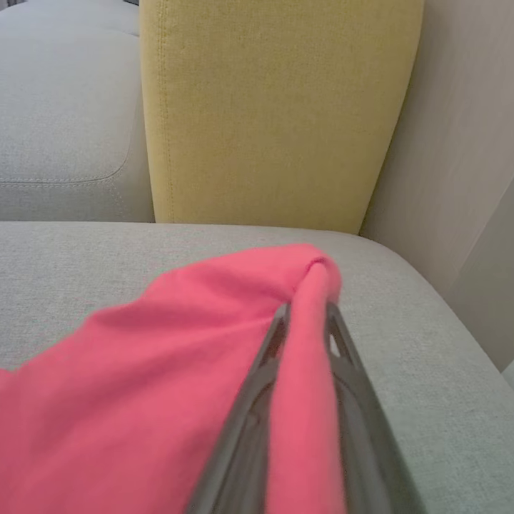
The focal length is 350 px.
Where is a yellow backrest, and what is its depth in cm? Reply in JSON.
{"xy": [275, 76], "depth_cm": 36.2}
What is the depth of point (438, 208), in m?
0.418
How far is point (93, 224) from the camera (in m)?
0.341
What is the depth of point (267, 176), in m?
0.436
